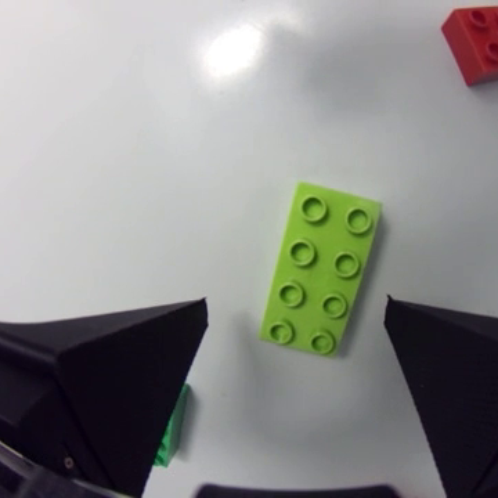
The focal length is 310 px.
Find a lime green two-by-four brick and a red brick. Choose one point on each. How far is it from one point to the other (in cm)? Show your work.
Lime green two-by-four brick: pixel (321, 267), depth ≈ 11.8 cm
Red brick: pixel (489, 43), depth ≈ 9.3 cm
Offset in the image plane ≈ 11.3 cm
Depth offset = 11.8 − 9.3 = 2.5 cm
Straight-line distance = √(offset in the image plane² + depth offset²) = √(11.3² + 2.5²) = 11.6 cm
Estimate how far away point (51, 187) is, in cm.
14.2
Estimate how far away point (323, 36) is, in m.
0.120
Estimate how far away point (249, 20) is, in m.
0.123
